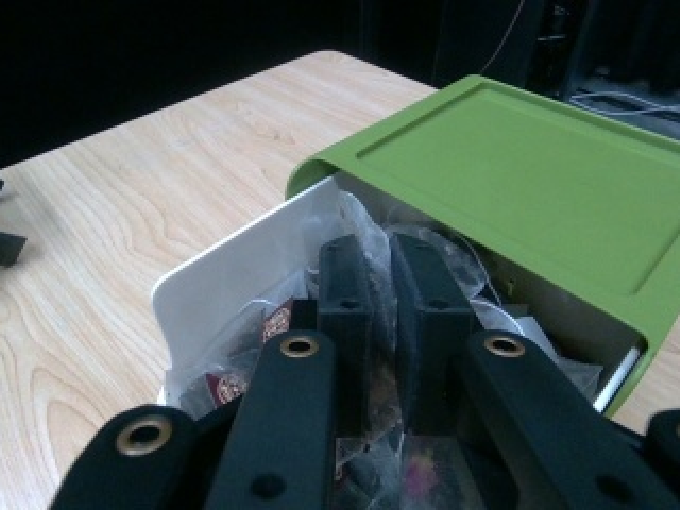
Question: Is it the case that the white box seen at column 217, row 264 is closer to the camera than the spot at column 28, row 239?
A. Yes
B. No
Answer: A

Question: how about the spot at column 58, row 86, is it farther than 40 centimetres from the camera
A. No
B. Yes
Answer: B

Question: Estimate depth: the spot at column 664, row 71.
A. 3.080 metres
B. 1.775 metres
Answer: B

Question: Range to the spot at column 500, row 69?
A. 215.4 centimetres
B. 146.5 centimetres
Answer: B

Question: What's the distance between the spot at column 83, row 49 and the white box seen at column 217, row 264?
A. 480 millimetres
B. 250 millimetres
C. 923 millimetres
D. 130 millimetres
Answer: C

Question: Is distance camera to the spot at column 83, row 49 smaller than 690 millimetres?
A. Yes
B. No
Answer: B

